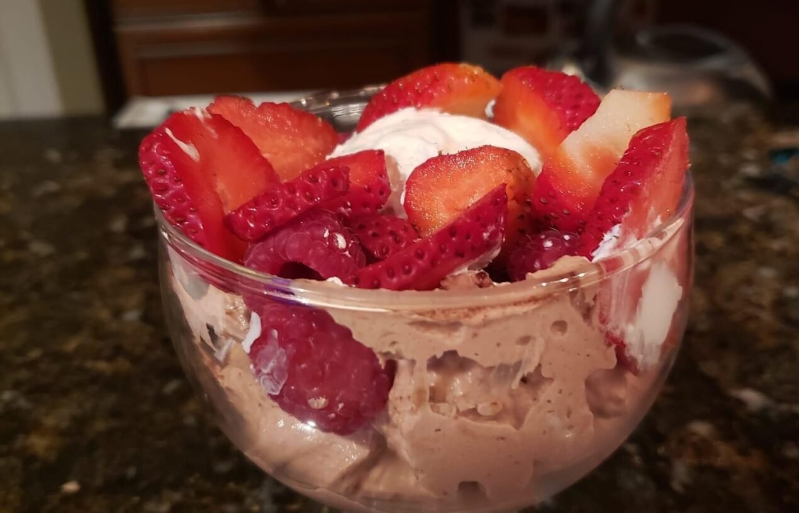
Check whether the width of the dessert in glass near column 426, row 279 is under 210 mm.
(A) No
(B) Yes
B
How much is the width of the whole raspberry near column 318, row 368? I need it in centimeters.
1.9 cm
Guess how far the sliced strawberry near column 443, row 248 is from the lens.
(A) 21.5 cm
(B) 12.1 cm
A
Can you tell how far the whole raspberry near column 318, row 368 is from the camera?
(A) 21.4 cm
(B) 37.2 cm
A
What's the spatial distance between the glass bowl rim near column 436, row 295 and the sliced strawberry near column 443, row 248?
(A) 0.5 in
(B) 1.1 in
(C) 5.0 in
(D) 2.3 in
A
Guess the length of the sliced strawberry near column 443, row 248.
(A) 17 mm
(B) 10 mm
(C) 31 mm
C
